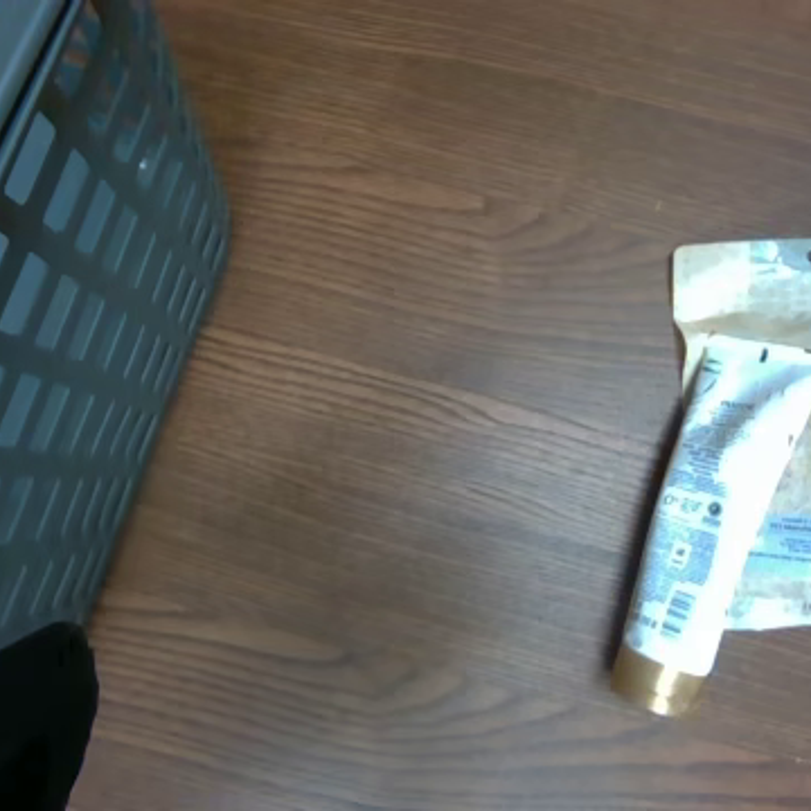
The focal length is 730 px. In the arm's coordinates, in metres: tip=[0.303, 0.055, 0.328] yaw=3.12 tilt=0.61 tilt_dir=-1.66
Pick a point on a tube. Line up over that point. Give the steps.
Tube: at (760, 379)
Going straight down, the gripper lands at: (440, 554)
Gap right in the image ≈ 0.180 m
Gap up in the image ≈ 0.099 m
Image right, in the arm's axes = (cos(yaw), sin(yaw)) = (cos(3.12), sin(3.12)) = (-1.000, 0.022)
Image up, in the arm's axes = (-sin(yaw), cos(yaw)) = (-0.022, -1.000)
Move = gap right × image right + gap up × image up = 0.180 × (-1.000, 0.022) + 0.099 × (-0.022, -1.000) = (-0.182, -0.095) m
New position = tip + move = (0.303, 0.055) + (-0.182, -0.095) = (0.121, -0.040) m
Distance to move = √((-0.182)² + (-0.095)²) = 0.205 m
Lined up already (within 0.02 m)? 0.205 ≥ 0.02, so no
